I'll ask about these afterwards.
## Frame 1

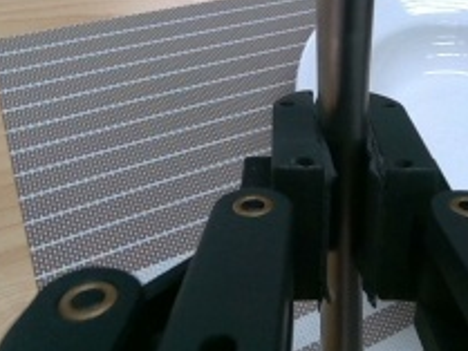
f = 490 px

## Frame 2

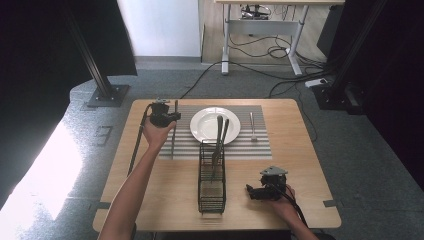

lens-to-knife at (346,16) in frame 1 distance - 78 millimetres
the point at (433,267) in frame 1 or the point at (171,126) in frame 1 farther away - the point at (171,126) in frame 1
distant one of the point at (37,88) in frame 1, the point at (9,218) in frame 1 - the point at (37,88) in frame 1
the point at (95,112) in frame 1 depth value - 256 millimetres
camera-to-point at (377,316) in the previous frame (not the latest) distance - 211 millimetres
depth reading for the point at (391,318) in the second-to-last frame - 211 millimetres
